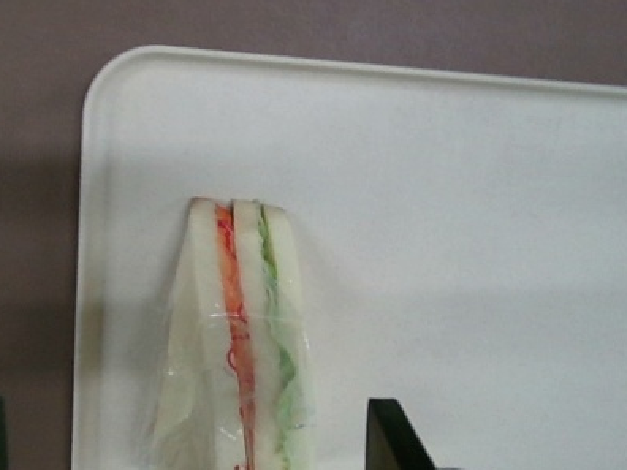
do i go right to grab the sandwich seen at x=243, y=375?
yes
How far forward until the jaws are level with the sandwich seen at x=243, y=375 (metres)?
0.080 m
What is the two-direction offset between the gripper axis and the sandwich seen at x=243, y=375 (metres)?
right by 0.015 m, down by 0.028 m
